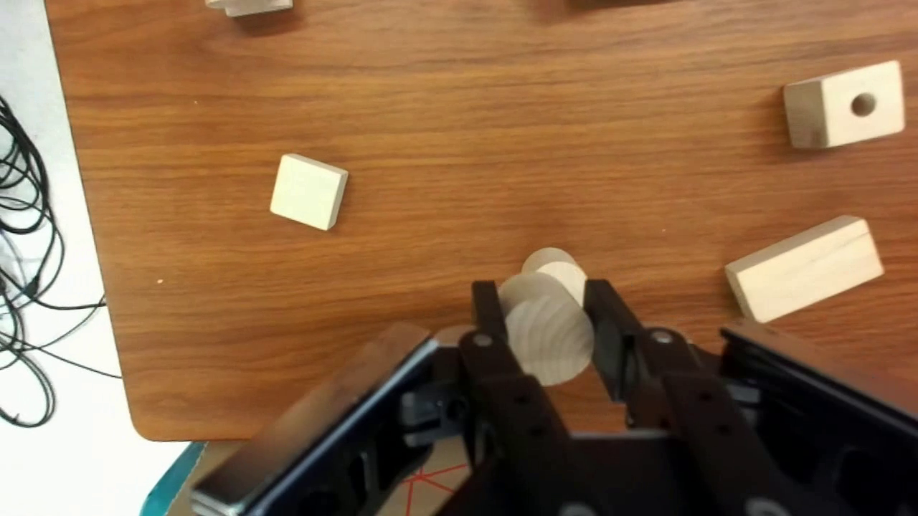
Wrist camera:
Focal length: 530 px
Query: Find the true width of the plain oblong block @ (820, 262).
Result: I'd estimate 3.2 cm.
